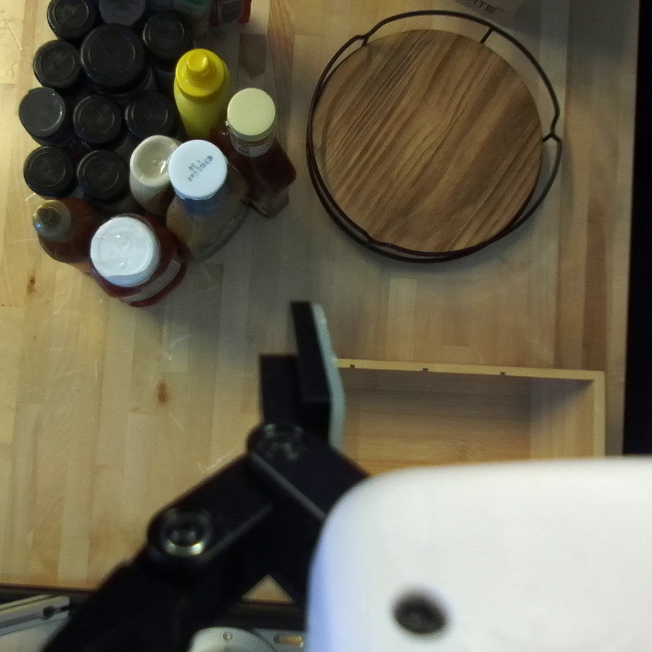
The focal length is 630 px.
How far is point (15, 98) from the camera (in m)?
0.656
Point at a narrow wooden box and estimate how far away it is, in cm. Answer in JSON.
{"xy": [433, 413], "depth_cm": 62.7}
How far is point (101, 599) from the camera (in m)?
0.094
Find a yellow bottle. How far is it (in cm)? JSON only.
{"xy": [200, 71], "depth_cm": 49.9}
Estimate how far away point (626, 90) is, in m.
0.653
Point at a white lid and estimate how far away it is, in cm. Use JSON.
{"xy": [124, 247], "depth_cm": 49.4}
